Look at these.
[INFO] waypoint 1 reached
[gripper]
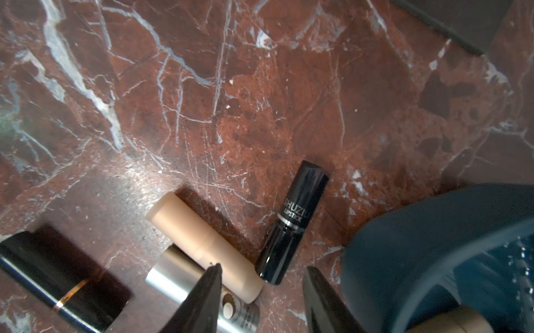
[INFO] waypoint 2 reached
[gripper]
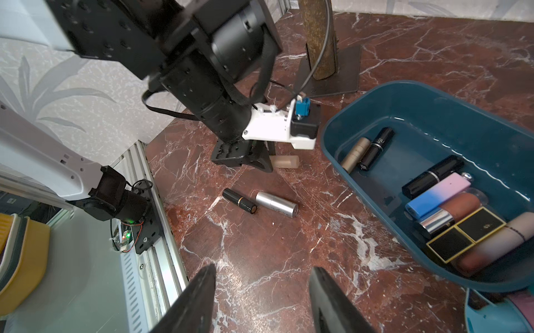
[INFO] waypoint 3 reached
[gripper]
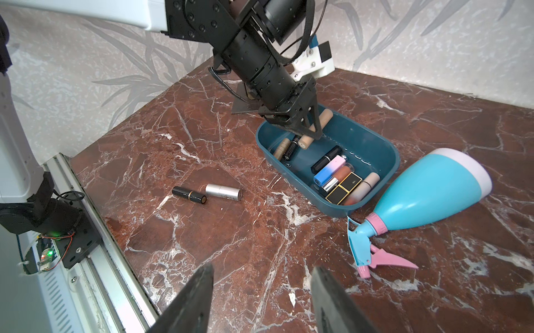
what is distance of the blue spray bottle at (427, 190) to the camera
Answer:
0.26 metres
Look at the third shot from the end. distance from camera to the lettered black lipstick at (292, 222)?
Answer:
0.12 metres
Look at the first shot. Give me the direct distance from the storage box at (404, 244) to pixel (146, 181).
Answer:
0.15 metres
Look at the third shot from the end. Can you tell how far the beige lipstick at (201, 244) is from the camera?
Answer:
0.12 metres
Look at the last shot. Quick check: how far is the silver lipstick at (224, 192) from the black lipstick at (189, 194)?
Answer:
0.08 metres
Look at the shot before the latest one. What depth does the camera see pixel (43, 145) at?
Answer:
0.28 metres
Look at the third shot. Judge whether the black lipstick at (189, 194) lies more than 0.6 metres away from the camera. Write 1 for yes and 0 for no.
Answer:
0
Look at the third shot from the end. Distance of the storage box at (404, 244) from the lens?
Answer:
0.09 metres
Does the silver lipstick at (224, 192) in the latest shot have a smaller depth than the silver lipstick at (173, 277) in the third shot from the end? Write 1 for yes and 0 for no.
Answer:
0
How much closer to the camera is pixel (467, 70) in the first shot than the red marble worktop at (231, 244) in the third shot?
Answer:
0.21 metres
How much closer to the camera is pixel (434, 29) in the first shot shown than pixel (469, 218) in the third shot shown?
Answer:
0.17 metres
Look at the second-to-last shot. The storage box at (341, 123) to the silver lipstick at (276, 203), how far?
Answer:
0.16 metres
